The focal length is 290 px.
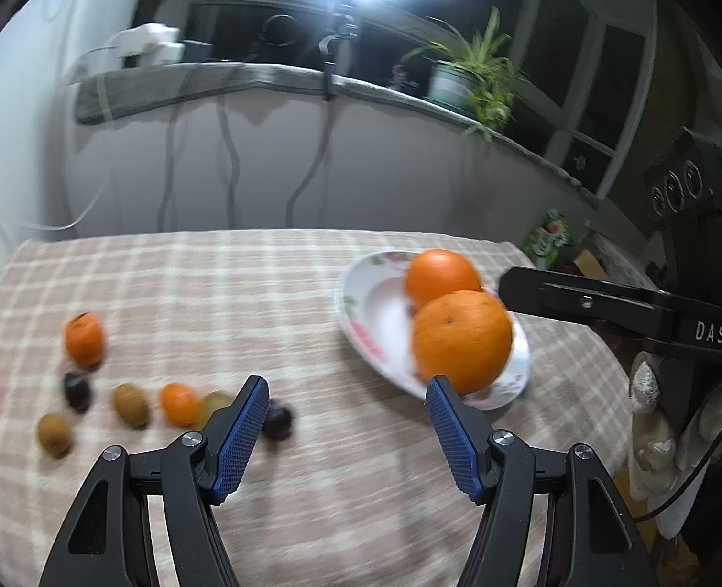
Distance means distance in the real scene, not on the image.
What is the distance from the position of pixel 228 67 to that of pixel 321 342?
0.407 metres

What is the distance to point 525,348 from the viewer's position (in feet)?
0.777

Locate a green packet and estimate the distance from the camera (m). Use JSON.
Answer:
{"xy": [548, 239], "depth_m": 0.770}

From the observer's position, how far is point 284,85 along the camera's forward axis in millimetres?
352

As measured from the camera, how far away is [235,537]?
10.1 centimetres

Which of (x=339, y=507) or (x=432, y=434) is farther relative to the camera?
(x=432, y=434)

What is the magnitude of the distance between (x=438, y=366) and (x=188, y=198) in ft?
1.535

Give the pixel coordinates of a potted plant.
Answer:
[469,86]

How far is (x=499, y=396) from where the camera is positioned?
19.0 centimetres

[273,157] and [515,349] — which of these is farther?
[273,157]

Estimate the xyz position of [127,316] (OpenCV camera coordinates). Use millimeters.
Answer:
(-186, 17, 181)

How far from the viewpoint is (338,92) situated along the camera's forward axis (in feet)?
1.287

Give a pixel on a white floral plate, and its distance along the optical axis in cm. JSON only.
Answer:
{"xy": [378, 311], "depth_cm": 25.2}

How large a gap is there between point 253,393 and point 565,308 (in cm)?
12.5

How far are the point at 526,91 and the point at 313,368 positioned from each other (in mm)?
1874

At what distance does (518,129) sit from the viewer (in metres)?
1.425

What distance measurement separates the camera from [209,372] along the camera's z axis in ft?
0.574

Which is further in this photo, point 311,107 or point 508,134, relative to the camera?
point 508,134

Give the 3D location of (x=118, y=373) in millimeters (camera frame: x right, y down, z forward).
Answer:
(-167, 54, 146)

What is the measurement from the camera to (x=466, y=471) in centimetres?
6.5
